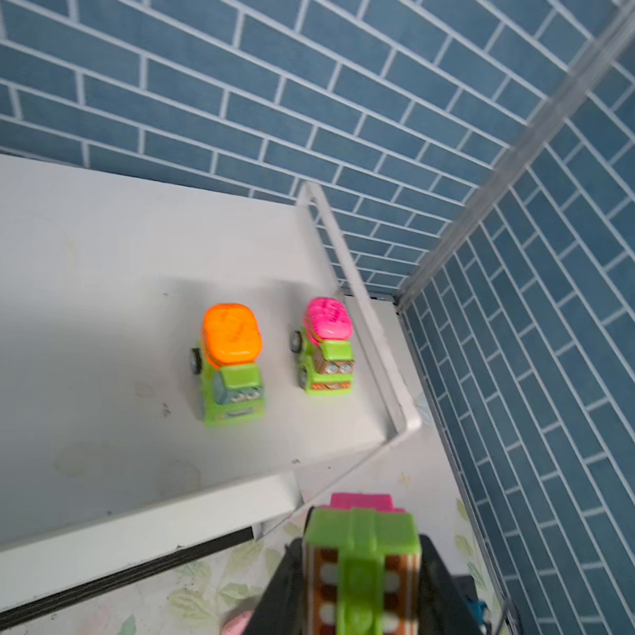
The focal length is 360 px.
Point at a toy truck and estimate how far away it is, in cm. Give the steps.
Position in the image: (229, 349)
Edge pixels: (224, 303), (230, 423)
Size in pixels = √((230 − 224)² + (423 − 303)²) = 120 px
Physical size ≈ 5.8 cm
Distance = focal length × physical size ÷ size in pixels = 360 × 5.8 ÷ 120 = 17.4 cm
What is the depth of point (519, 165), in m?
0.652
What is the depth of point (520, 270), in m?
0.654
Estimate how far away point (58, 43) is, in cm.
37.9
